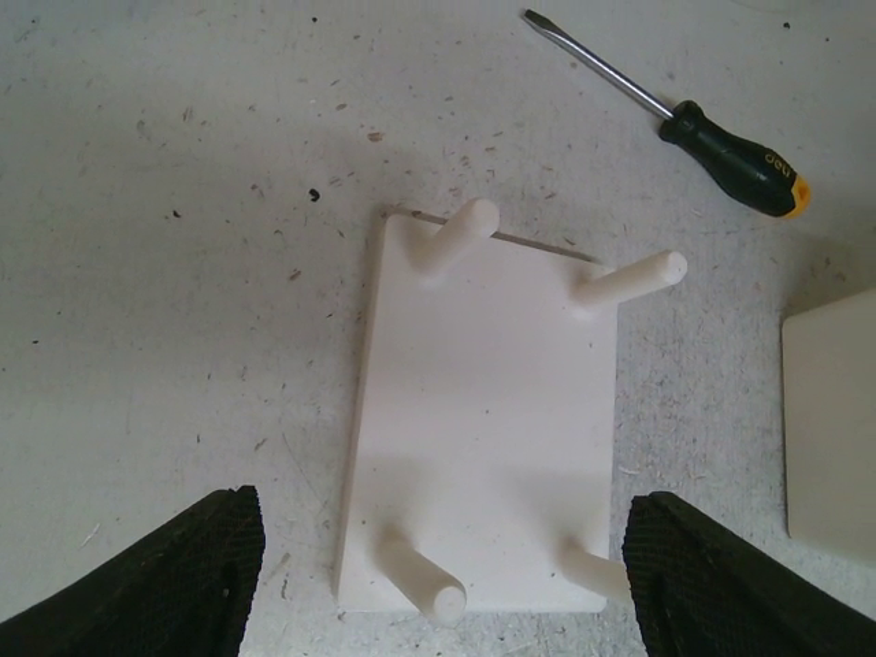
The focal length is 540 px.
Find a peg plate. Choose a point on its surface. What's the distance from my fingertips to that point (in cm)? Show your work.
Where the fingertips would meet: pixel (450, 522), depth ≈ 9.5 cm
Peg plate: pixel (479, 424), depth ≈ 22.9 cm
Ahead = object depth − fingertip depth = 22.9 − 9.5 = 13.4 cm
Right of the fingertips ≈ 1.3 cm
Down from the fingertips ≈ 0.5 cm
Total distance = √(ahead² + right² + down²) = √(13.4² + 1.3² + 0.5²) = 13.5 cm
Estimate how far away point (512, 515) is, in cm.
22.7
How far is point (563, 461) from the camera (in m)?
0.24
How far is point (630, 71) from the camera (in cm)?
31.3
